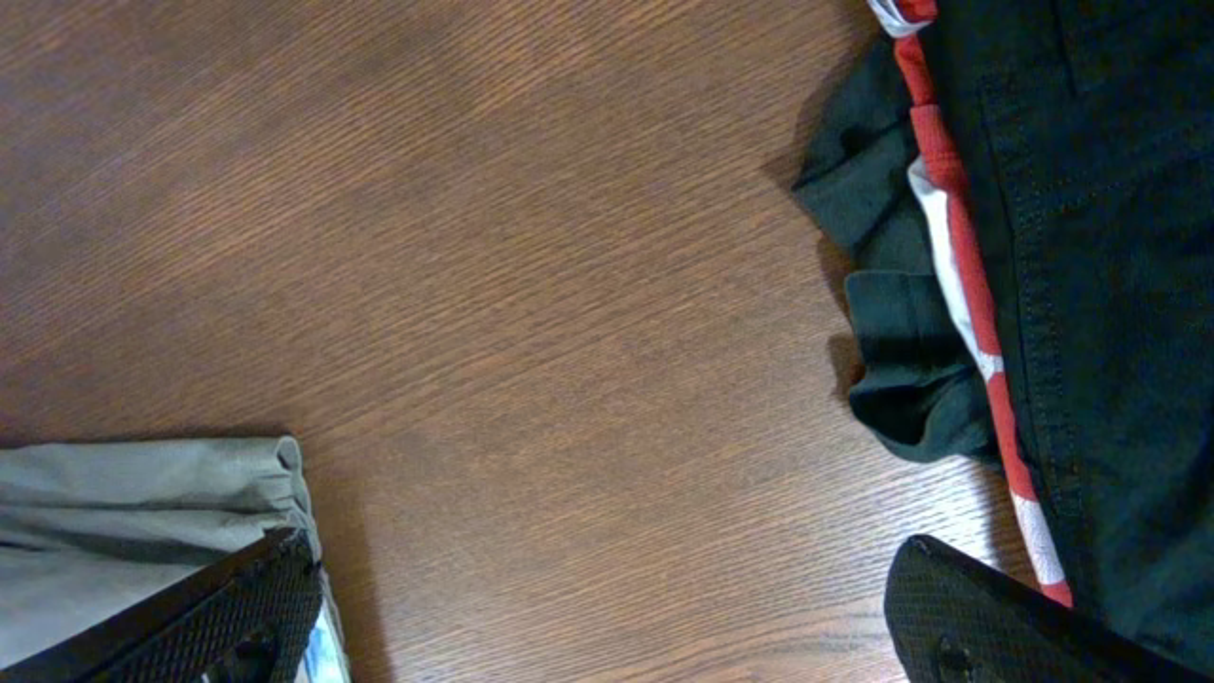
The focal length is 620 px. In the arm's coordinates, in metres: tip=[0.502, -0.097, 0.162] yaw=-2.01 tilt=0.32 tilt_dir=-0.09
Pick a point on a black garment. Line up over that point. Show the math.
Black garment: at (917, 397)
Spot straight below the gripper: (648, 371)
Error right in the image ≈ 0.106 m
Error up in the image ≈ -0.004 m
Image right, in the arm's axes = (cos(yaw), sin(yaw)) = (cos(-2.01), sin(-2.01)) = (-0.425, -0.905)
Image up, in the arm's axes = (-sin(yaw), cos(yaw)) = (0.905, -0.425)
Move = error right × image right + error up × image up = 0.106 × (-0.425, -0.905) + (-0.004) × (0.905, -0.425) = (-0.049, -0.094) m
Target = tip + move = (0.502, -0.097) + (-0.049, -0.094) = (0.453, -0.191) m
Distance to move = √((-0.049)² + (-0.094)²) = 0.106 m
Lined up before the move (within 0.02 m)? 0.106 ≥ 0.02, so no
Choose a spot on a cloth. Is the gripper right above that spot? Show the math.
Cloth: at (124, 513)
Spot straight below the gripper: (648, 371)
Error right in the image ≈ -0.258 m
Error up in the image ≈ -0.079 m
Image right, in the arm's axes = (cos(yaw), sin(yaw)) = (cos(-2.01), sin(-2.01)) = (-0.425, -0.905)
Image up, in the arm's axes = (-sin(yaw), cos(yaw)) = (0.905, -0.425)
Move = error right × image right + error up × image up = -0.258 × (-0.425, -0.905) + (-0.079) × (0.905, -0.425) = (0.038, 0.267) m
Target = tip + move = (0.502, -0.097) + (0.038, 0.267) = (0.540, 0.170) m
Distance to move = √(0.038² + 0.267²) = 0.270 m
Lined up (within 0.02 m)? 0.270 ≥ 0.02, so no
